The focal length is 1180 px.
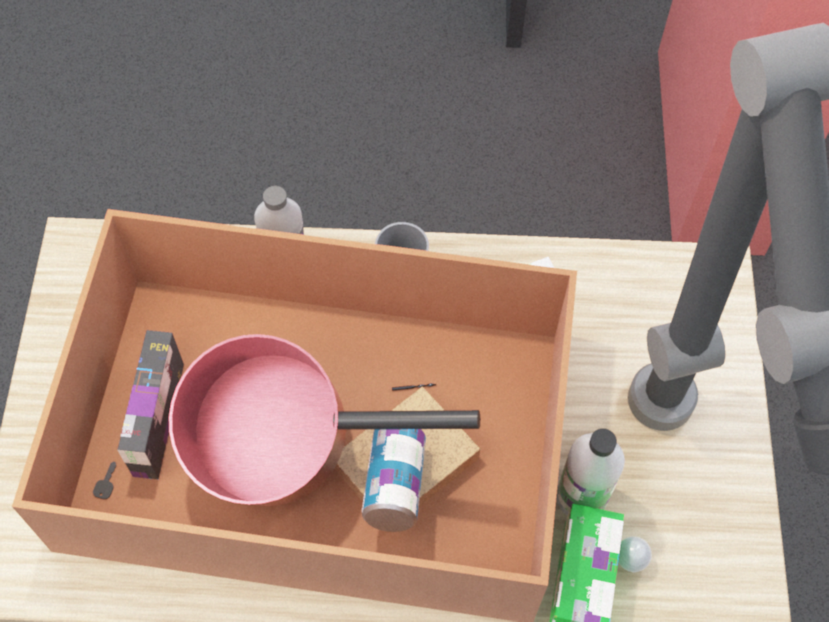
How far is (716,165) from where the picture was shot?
235.7 centimetres

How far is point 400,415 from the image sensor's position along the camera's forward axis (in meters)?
1.371

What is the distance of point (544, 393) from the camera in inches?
62.03

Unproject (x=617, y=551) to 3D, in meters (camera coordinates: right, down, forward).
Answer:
(0.240, 0.284, 1.401)

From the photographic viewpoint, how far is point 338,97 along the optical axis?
285.1cm

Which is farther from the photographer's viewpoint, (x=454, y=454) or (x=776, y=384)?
(x=776, y=384)

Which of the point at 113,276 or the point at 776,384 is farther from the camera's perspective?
the point at 776,384

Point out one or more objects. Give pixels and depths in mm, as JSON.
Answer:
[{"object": "box", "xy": [150, 405], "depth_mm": 1459}, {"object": "can", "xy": [394, 479], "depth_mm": 1397}]

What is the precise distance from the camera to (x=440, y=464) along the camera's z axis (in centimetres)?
148.9

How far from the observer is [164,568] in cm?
146.1

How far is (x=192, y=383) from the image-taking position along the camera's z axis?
144.3cm

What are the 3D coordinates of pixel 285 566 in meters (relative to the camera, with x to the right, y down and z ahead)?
(-0.149, 0.296, 1.370)

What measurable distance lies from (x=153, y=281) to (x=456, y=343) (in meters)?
0.430

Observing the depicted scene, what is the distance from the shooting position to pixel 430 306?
5.222ft

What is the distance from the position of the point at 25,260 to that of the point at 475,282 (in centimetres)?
145.6

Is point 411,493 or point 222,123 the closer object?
point 411,493

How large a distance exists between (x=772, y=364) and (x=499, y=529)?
1.775ft

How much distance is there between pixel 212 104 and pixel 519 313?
4.907 ft
